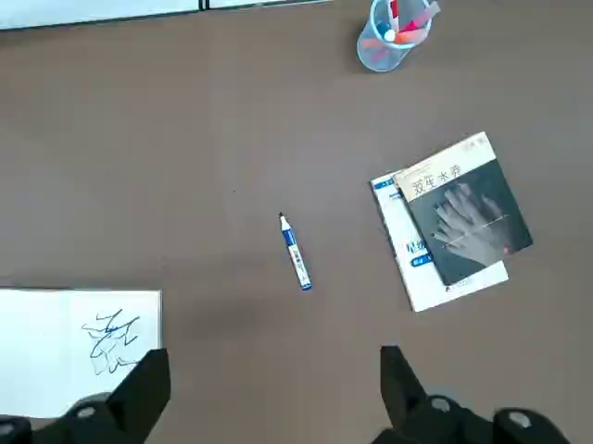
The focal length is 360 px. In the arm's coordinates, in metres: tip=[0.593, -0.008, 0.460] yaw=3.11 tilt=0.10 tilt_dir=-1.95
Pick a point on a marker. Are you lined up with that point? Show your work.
Marker: at (296, 252)
Where the gripper would land: (284, 251)
Offset right in the picture ≈ 0.021 m
Offset up in the picture ≈ 0.000 m
Picture right, in the arm's axes = (cos(yaw), sin(yaw)) = (cos(3.11), sin(3.11)) = (-1.000, 0.032)
Picture up, in the arm's axes = (-sin(yaw), cos(yaw)) = (-0.032, -1.000)
Move = offset right × picture right + offset up × picture up = 0.021 × (-1.000, 0.032) + 0.000 × (-0.032, -1.000) = (-0.021, 0.001) m
New position = tip + move = (0.593, -0.008) + (-0.021, 0.001) = (0.572, -0.007) m
Distance to move = √((-0.021)² + 0.001²) = 0.021 m
Lined up (within 0.02 m)? 0.021 ≥ 0.02, so no
